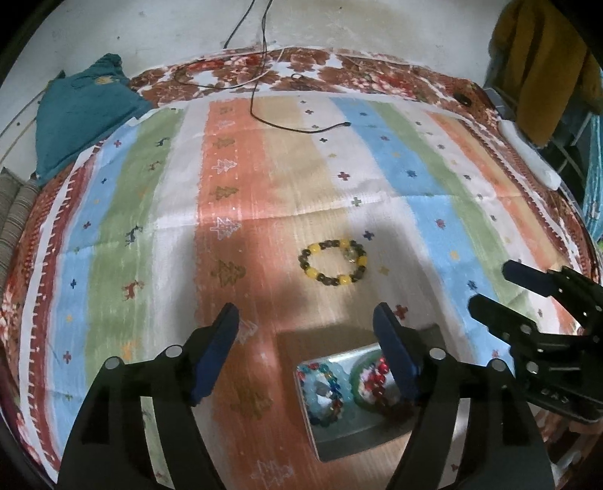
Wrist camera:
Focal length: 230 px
Measured from the camera, the spot at (x=157, y=150) is 14.3 inches away.
Measured from the camera, the spot at (x=155, y=329) is 8.2 inches away.
Measured from the camera, the spot at (x=312, y=223) is 12.2 inches away.
Measured from the camera, the spot at (x=251, y=101) is 18.7 inches away.
